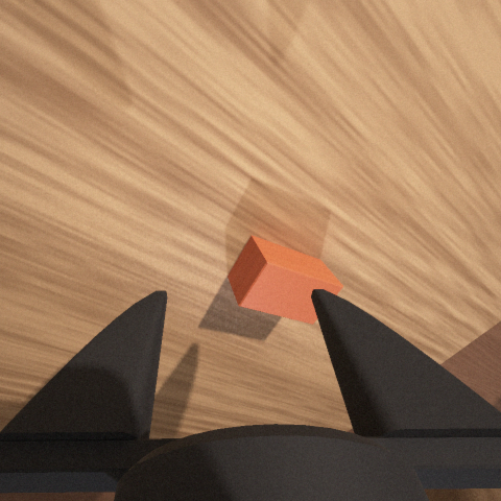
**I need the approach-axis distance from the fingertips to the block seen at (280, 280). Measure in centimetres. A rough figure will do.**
3 cm from the fingertips.

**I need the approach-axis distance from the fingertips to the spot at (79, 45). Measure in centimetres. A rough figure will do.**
5 cm from the fingertips.

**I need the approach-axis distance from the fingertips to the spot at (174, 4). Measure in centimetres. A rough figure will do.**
5 cm from the fingertips.

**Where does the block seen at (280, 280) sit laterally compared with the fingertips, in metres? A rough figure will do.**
It comes to 0.02 m right.

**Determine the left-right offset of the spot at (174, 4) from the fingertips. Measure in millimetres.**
Roughly 22 mm left.

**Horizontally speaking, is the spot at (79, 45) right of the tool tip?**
No.

